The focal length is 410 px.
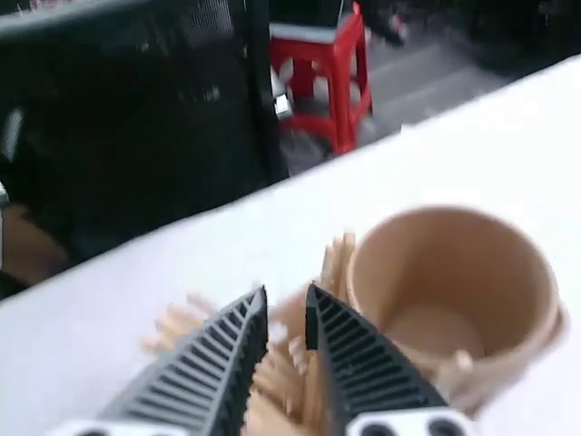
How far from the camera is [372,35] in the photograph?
2.016 meters

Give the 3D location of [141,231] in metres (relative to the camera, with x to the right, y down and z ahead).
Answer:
(-0.262, 0.020, 0.719)

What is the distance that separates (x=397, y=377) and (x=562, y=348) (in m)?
0.270

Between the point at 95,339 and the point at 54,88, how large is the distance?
12.16 inches

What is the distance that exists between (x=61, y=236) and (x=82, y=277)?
1.121 ft

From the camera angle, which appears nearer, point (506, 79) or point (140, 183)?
point (140, 183)

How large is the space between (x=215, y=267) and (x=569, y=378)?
0.282 meters

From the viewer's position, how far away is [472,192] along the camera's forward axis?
15.56 inches

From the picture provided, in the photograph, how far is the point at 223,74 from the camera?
574mm

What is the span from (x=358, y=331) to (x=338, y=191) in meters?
0.318

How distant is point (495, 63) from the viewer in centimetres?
176.4

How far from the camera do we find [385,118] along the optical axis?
161.3 cm

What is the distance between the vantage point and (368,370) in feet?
0.300

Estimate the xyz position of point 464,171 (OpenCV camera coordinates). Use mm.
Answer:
(175, -49, 414)

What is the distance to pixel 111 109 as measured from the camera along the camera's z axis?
54.1cm

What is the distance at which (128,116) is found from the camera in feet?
1.839

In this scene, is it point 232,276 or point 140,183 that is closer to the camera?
point 232,276

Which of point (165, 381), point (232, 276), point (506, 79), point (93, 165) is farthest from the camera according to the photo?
point (506, 79)

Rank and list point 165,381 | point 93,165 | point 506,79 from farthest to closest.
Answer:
point 506,79 > point 93,165 > point 165,381

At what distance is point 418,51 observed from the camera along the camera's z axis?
189.5 centimetres

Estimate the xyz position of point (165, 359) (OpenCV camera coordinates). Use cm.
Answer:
(-2.8, 3.2, 9.3)

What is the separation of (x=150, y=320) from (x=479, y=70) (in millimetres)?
1823
